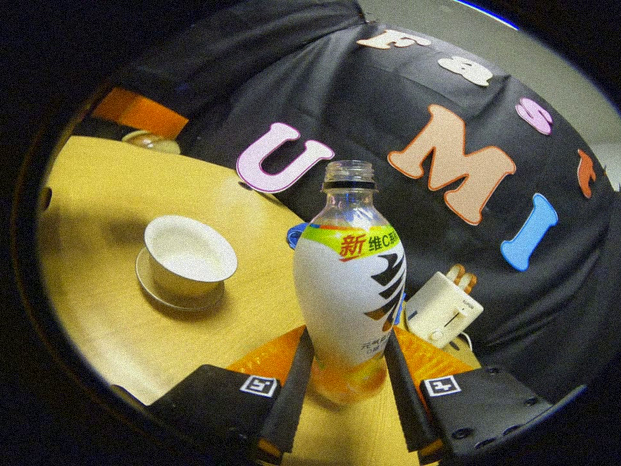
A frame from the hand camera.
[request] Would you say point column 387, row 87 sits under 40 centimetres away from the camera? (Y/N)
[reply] N
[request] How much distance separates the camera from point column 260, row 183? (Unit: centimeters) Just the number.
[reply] 72.1
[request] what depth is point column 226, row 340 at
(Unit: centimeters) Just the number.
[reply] 16.0
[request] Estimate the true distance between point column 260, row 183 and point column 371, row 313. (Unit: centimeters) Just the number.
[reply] 71.5
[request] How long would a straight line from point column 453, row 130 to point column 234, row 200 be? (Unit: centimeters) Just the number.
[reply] 74.6
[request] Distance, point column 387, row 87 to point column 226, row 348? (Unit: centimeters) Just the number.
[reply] 90.8
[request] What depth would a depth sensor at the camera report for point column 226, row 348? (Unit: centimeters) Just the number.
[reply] 15.0
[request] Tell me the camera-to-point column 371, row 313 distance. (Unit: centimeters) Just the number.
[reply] 8.2
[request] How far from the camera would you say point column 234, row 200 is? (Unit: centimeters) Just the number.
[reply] 56.5
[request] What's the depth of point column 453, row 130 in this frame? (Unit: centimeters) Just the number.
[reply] 49.3
